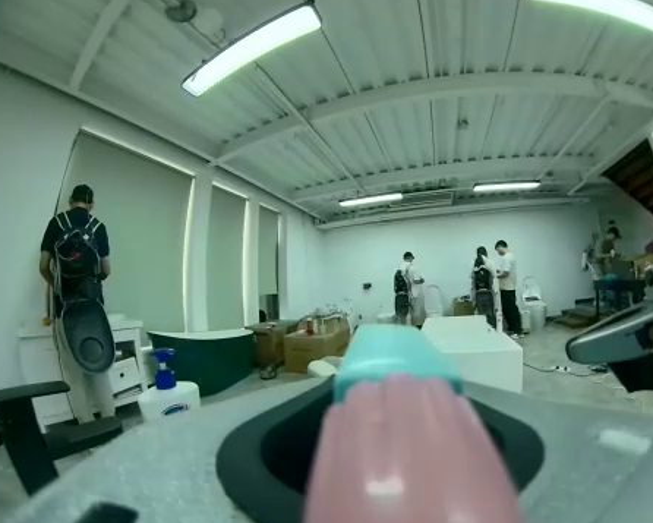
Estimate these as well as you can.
Operator: Which is the far one, the surface at column 306, row 246 or the surface at column 340, row 134?
Robot: the surface at column 306, row 246
Operator: the surface at column 217, row 308 further than 7 m from cam
Yes or no?
Robot: no
Operator: i need the depth for the surface at column 284, row 366
Robot: about 2.80 m
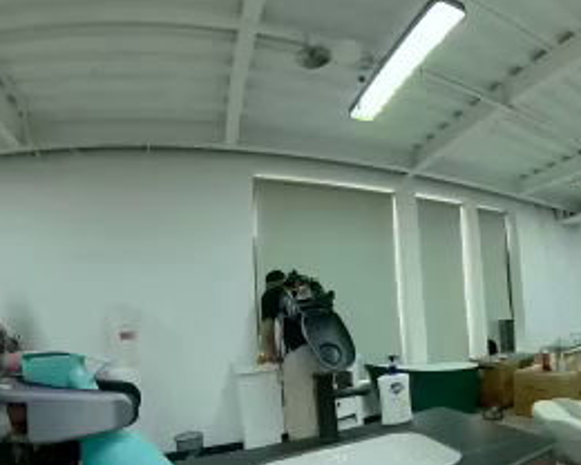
Operator: Which is the far one, the surface at column 173, row 450 or the surface at column 436, row 253?
Robot: the surface at column 436, row 253
Operator: the surface at column 229, row 327 further than 4 m from cam
Yes or no?
Robot: no
Operator: i need the depth for the surface at column 490, row 59
Robot: about 2.17 m
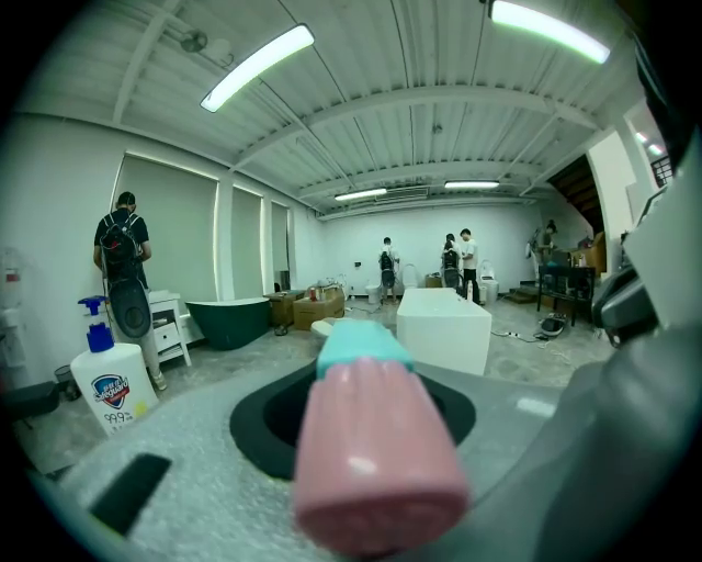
Operator: Which is the far one, the surface at column 370, row 170 or the surface at column 264, row 304?
Robot: the surface at column 370, row 170
Operator: the surface at column 301, row 192 further than 8 m from cam
Yes or no?
Robot: no
Operator: i need the depth for the surface at column 275, row 233
Robot: about 3.55 m
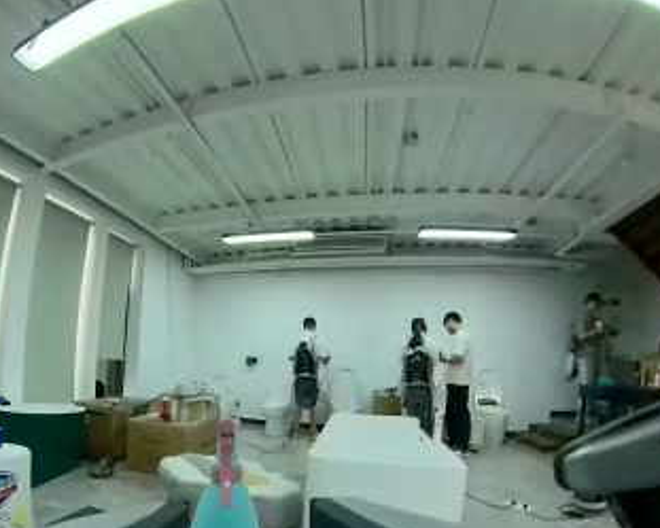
Operator: Which is the far one, the surface at column 470, row 213 or the surface at column 109, row 113?
Robot: the surface at column 470, row 213
Operator: the surface at column 361, row 435 further than 3.7 m from cam
Yes or no?
Robot: no
Operator: i need the depth for the surface at column 374, row 363
Robot: about 4.59 m
